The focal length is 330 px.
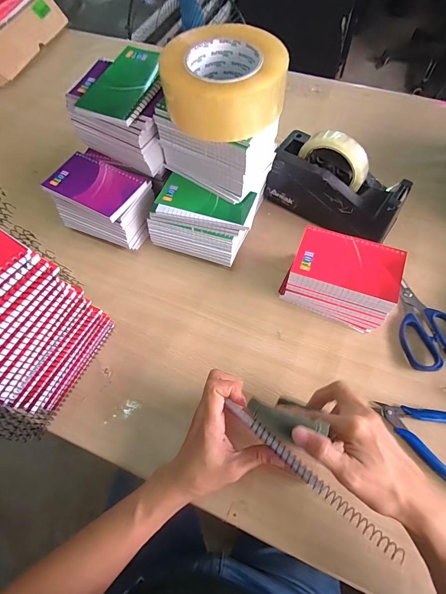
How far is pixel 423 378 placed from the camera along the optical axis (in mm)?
415

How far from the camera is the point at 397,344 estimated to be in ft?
1.44

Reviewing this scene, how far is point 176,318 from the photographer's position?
18.27 inches

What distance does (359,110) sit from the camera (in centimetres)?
68.1

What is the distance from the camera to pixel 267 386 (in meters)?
0.42

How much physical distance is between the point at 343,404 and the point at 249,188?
29.5cm

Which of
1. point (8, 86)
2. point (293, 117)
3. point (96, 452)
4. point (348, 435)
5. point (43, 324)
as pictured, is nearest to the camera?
point (348, 435)

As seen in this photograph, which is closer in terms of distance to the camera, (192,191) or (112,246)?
(192,191)

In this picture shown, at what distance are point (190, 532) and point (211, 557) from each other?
0.136 ft

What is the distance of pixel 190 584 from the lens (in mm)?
429

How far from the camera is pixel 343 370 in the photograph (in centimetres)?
42.2

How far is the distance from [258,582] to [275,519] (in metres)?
0.17

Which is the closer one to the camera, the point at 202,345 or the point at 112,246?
the point at 202,345

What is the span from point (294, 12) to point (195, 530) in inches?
93.89

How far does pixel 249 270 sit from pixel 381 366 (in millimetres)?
226

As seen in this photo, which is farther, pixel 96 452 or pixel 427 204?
pixel 427 204

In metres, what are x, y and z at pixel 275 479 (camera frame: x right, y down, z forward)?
(0.057, 0.199, 0.356)

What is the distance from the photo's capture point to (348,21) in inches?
68.11

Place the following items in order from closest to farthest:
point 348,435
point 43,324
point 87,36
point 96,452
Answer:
point 348,435, point 43,324, point 96,452, point 87,36

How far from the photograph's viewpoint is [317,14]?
1.78 m

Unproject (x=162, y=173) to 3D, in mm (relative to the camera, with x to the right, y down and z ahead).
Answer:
(-93, -188, 496)

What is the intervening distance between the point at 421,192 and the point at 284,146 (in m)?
0.27

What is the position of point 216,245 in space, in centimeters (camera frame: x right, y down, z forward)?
(-1.0, -7.3, 46.2)
